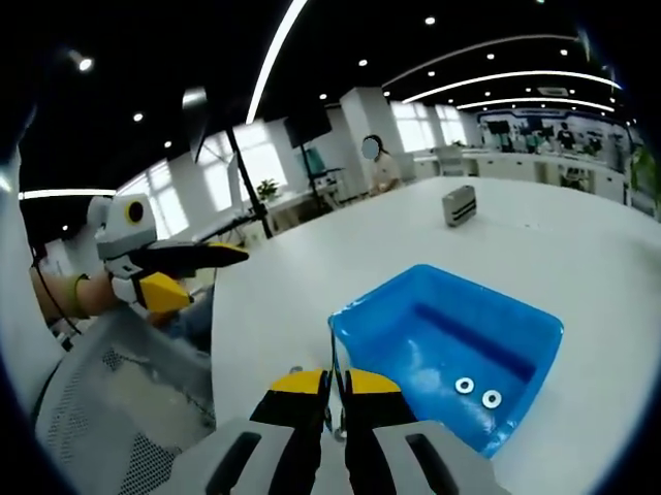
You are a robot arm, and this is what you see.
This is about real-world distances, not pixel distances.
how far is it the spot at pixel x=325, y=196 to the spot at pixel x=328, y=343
219.5 centimetres
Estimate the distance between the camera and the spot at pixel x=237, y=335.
28.6 centimetres
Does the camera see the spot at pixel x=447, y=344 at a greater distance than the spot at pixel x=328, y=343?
nope
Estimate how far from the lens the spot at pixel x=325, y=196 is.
226.2 centimetres
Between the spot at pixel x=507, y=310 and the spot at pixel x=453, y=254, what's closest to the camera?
the spot at pixel x=507, y=310
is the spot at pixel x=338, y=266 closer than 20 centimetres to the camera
nope
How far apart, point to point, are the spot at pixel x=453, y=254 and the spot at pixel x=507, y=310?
20.0 centimetres
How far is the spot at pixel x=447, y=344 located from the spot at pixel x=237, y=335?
27.3 centimetres
